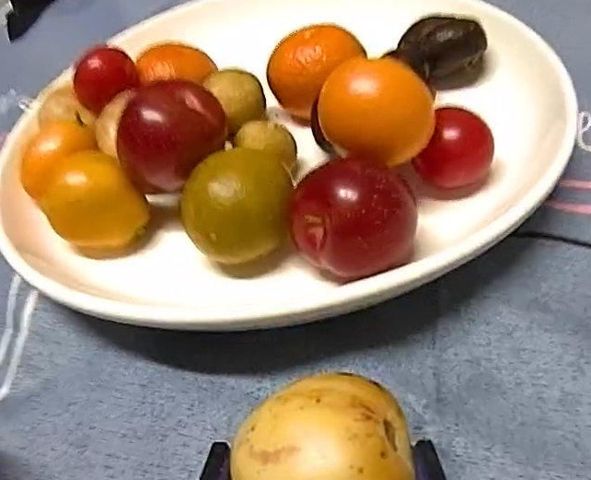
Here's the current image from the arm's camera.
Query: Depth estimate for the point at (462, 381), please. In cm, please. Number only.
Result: 15.9
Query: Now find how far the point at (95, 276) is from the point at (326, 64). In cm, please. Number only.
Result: 12.8
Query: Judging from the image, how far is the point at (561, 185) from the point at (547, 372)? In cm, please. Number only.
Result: 8.9
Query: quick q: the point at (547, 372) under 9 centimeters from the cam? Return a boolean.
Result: False
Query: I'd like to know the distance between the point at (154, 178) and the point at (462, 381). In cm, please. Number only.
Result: 12.6
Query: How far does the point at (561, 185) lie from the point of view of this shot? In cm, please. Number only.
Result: 21.0
